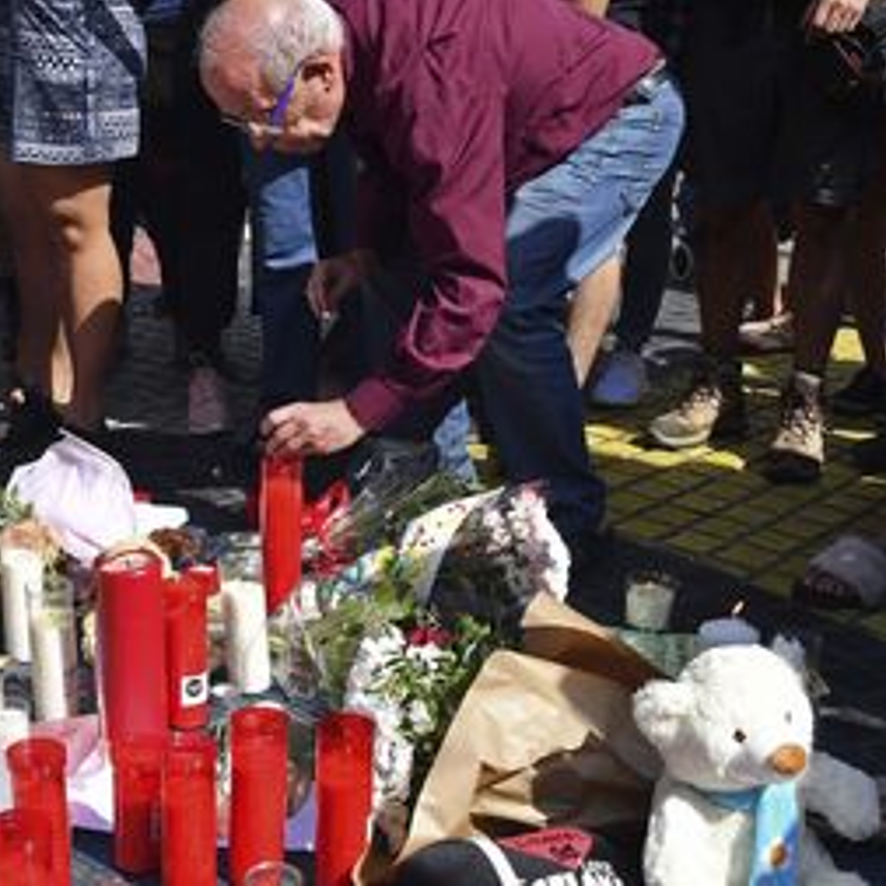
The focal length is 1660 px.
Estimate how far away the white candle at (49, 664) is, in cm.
284.8
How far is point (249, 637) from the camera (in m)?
2.96
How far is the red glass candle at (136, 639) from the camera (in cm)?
261.5
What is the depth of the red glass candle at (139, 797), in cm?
241.8
